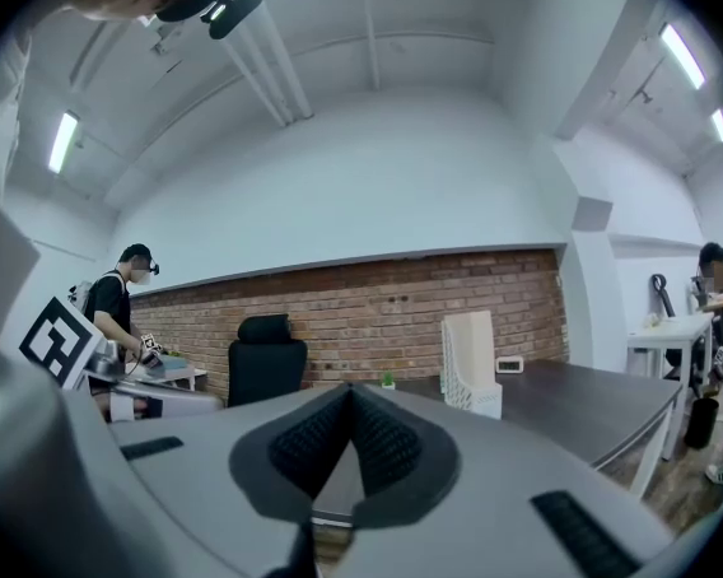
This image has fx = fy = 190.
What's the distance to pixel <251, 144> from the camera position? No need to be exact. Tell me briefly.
The range from the camera to pixel <251, 144> is 1.33 m.
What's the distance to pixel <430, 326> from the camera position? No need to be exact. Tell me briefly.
The range from the camera to pixel <430, 326> is 1.00 m.
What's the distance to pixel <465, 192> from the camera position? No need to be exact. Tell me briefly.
The range from the camera to pixel <465, 192> is 0.97 m.
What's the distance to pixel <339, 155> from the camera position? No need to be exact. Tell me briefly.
The range from the camera to pixel <339, 155> is 1.14 m.
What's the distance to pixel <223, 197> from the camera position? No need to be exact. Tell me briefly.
The range from the camera to pixel <223, 197> is 1.25 m.
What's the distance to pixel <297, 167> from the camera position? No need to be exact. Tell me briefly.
The range from the camera to pixel <297, 167> is 1.18 m.
